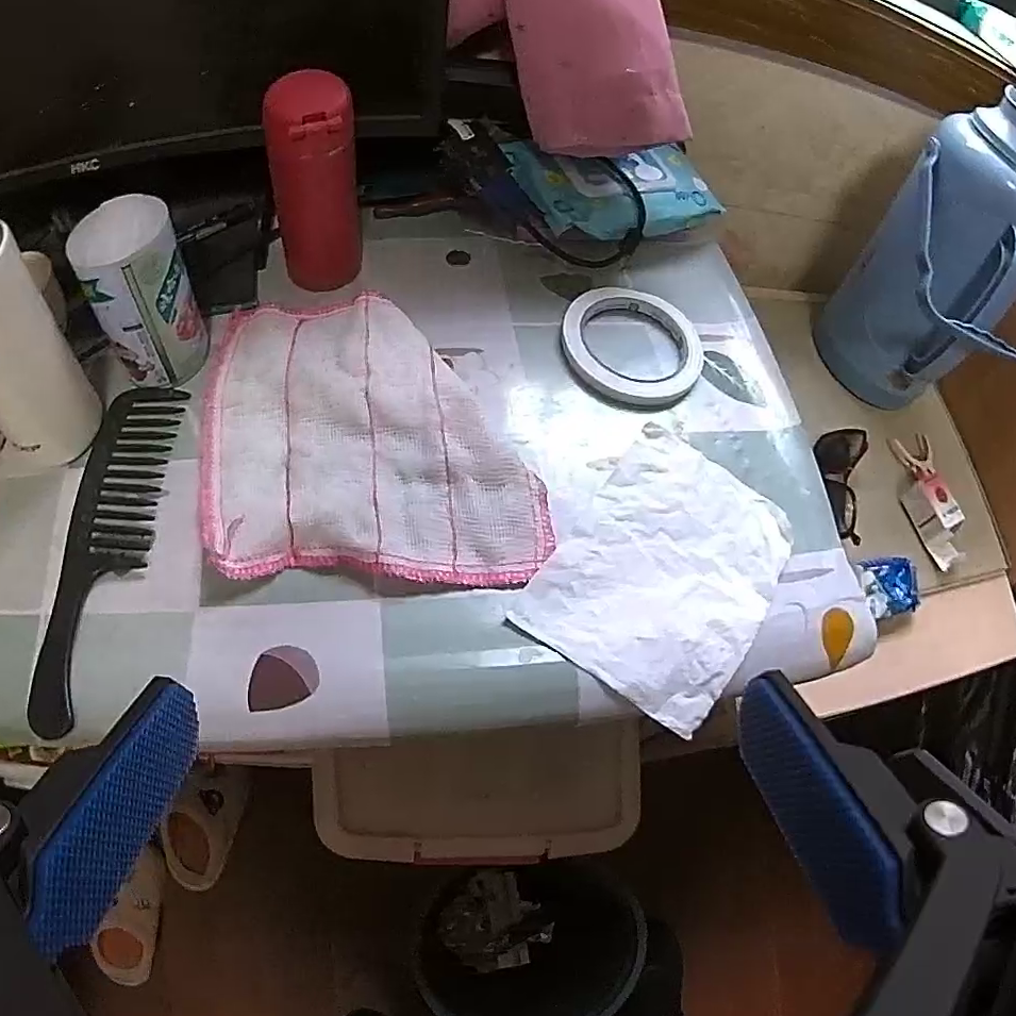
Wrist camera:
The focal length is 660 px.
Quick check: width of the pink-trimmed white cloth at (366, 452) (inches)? approx. 7.3 in
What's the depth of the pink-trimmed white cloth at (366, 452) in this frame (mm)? approx. 382 mm
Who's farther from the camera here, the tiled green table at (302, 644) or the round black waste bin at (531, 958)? the round black waste bin
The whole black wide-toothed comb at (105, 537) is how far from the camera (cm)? approx. 34.4 cm
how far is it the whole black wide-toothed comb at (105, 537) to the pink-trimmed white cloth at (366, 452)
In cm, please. approx. 16.6 cm
